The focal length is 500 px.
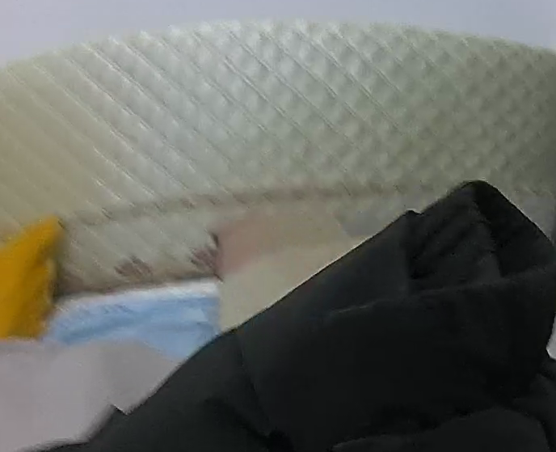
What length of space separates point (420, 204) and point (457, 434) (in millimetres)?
966

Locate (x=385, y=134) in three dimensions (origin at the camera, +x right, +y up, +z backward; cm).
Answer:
(20.1, 18.6, -97.2)

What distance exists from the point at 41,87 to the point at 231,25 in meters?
0.391

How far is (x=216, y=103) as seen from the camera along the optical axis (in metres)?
0.951

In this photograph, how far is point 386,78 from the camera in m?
0.947

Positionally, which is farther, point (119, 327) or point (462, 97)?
point (462, 97)

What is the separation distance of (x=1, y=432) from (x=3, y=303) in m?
0.318

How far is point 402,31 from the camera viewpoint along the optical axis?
923 mm

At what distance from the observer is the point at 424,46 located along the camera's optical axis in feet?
3.050

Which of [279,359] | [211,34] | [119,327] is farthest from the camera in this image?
[211,34]

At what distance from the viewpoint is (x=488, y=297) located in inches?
3.55

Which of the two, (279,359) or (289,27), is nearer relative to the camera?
(279,359)

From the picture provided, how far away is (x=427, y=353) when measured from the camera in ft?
0.292

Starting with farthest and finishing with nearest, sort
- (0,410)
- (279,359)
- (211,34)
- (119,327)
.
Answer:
1. (211,34)
2. (119,327)
3. (0,410)
4. (279,359)

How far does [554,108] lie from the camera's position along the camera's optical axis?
0.962 metres

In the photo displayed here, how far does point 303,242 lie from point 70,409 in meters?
0.475

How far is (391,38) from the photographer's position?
0.926 m

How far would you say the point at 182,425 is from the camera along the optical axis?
0.120 m

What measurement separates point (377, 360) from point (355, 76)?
36.09 inches

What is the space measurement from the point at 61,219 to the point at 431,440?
102.3 centimetres

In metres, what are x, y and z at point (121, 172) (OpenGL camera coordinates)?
(-0.314, 0.120, -0.971)

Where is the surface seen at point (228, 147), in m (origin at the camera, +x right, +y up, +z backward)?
(-0.101, 0.155, -0.973)
